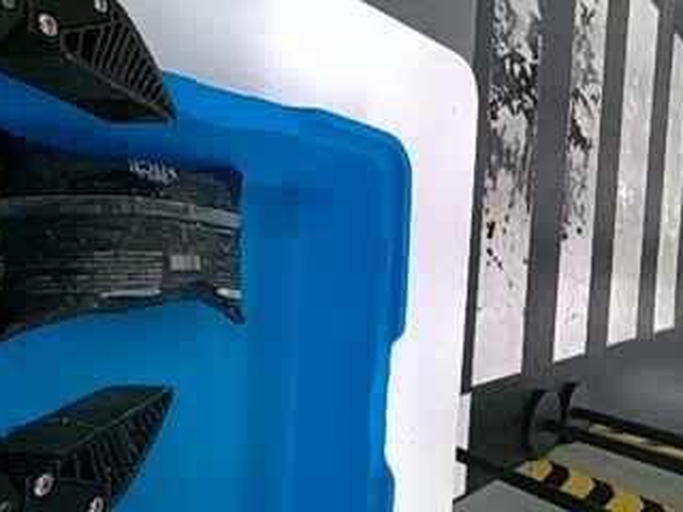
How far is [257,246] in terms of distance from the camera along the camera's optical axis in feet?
0.98

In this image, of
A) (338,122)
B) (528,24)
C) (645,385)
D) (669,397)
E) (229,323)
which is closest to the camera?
(338,122)

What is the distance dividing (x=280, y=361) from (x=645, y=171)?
359.6 centimetres

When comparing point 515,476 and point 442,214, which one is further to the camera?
point 515,476

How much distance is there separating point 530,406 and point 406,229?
2.23 meters

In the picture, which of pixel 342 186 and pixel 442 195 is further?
pixel 442 195

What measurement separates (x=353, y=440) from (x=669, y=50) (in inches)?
164.99

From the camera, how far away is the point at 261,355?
0.30 metres

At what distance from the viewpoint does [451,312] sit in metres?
0.44

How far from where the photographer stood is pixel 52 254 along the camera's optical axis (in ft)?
0.59

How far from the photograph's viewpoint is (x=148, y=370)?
25.4 cm

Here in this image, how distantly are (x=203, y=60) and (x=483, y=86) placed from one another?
1.74 m

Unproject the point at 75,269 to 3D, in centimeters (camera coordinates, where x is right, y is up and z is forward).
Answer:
(-10.5, -0.6, 18.2)

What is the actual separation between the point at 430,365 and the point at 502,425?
186.2cm

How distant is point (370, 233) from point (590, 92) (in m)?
2.67

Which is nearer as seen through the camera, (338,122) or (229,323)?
(338,122)

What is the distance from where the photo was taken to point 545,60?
2.09 metres

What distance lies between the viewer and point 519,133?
198.2cm

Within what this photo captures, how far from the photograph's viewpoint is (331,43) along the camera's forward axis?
0.32 metres

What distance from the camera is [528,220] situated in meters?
2.08

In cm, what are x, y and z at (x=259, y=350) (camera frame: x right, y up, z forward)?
(-5.4, -6.2, 30.2)

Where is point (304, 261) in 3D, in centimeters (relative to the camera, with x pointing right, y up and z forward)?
(-2.5, -0.4, 30.7)

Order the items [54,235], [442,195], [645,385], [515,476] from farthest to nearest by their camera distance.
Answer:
1. [645,385]
2. [515,476]
3. [442,195]
4. [54,235]
